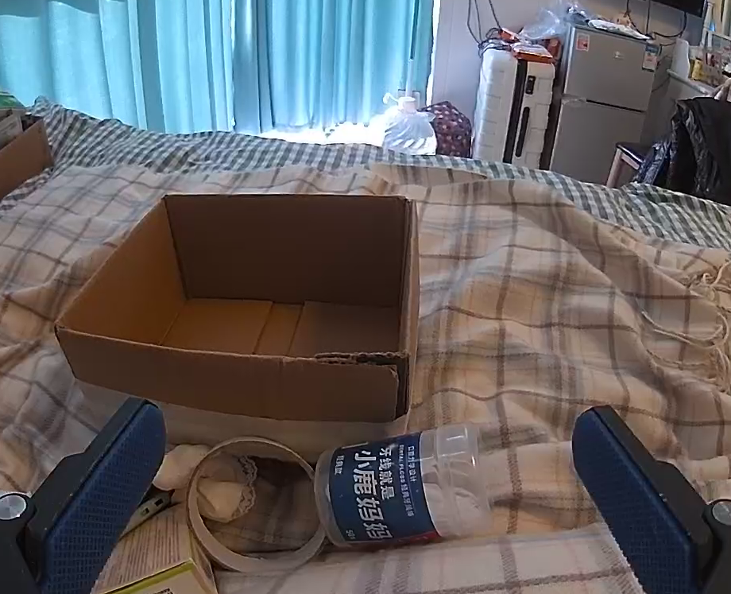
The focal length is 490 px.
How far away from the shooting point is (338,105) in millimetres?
2353

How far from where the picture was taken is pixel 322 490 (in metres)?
0.244

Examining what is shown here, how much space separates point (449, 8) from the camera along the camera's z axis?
1.938 metres

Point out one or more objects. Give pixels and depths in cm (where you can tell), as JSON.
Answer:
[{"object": "barcode", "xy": [146, 592], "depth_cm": 17.5}, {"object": "empty open cardboard box", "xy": [245, 366], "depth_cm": 24.7}, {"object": "tape ring", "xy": [257, 505]}, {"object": "blue label", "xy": [404, 493], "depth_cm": 22.9}]

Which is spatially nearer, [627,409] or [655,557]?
[655,557]

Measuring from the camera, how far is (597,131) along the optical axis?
177.9 cm

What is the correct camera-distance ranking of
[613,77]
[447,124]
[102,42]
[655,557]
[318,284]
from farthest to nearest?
[447,124] > [613,77] > [102,42] > [318,284] > [655,557]

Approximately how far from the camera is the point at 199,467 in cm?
26.1

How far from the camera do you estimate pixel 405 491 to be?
0.752ft

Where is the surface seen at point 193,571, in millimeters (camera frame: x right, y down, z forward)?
(-76, 124, 185)

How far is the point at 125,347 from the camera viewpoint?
0.249 metres

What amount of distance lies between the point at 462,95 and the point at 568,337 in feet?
6.690

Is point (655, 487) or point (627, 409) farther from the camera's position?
point (627, 409)

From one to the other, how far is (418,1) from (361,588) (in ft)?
7.826

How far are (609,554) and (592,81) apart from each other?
6.375 ft

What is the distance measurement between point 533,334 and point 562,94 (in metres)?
1.689

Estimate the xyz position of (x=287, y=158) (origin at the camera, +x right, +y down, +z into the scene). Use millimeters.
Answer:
(-109, -191, 657)

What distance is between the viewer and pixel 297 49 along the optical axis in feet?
7.174
